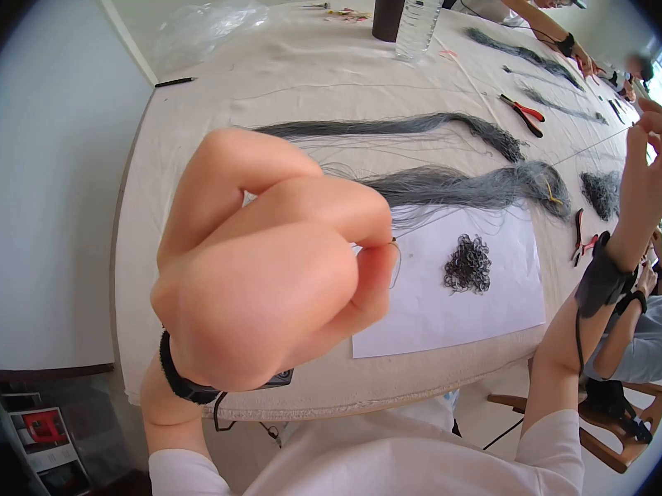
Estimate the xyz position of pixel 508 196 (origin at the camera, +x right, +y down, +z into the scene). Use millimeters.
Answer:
(274, -79, 314)

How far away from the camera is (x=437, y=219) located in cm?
30.5

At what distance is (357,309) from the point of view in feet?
0.302

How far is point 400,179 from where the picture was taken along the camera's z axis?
0.315 m

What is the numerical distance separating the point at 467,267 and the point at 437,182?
121 mm

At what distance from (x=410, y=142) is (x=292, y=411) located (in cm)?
39.4

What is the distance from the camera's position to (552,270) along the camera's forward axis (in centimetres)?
28.8

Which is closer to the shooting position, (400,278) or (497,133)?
(400,278)

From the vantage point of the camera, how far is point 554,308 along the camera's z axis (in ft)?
0.895

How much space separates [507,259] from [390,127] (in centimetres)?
25.7

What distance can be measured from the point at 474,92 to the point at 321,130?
1.089ft

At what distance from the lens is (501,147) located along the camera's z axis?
0.334 meters

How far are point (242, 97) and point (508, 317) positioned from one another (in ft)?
1.763

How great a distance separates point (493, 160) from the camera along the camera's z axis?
33.4 cm

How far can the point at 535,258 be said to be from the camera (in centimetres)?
29.3

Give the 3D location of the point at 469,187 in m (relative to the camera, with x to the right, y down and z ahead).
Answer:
(0.197, -0.087, 0.315)

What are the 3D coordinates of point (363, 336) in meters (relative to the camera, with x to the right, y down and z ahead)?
(0.037, 0.100, 0.273)

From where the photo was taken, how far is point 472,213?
30.9cm

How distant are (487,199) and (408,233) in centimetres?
14.4
